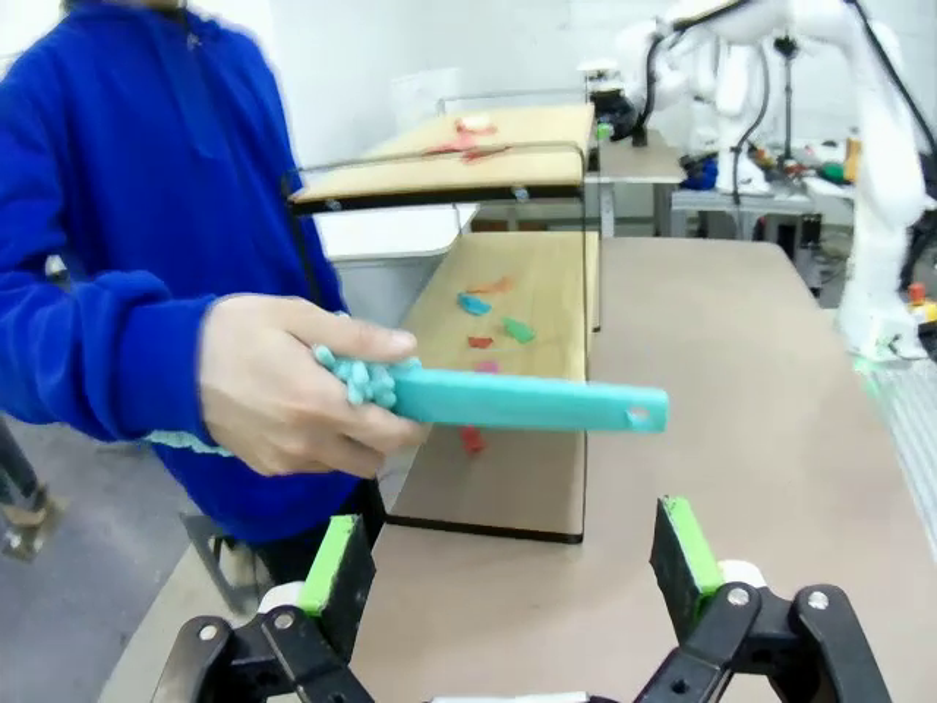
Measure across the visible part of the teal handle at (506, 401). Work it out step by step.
Real span ≈ 13.9 cm
Edge pixels: (395, 393), (668, 414)
Span in pixels = √((668 − 395)² + (414 − 393)²) = 274 px
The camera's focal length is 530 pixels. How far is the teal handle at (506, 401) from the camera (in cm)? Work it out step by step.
Depth = focal length × real span ÷ span in pixels = 530 × 13.9 ÷ 274 = 26.9 cm
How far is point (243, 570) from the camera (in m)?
1.350
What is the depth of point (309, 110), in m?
1.973
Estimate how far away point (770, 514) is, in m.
0.475
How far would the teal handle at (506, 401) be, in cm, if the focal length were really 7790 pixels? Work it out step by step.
Depth = focal length × real span ÷ span in pixels = 7790 × 13.9 ÷ 274 = 395.2 cm
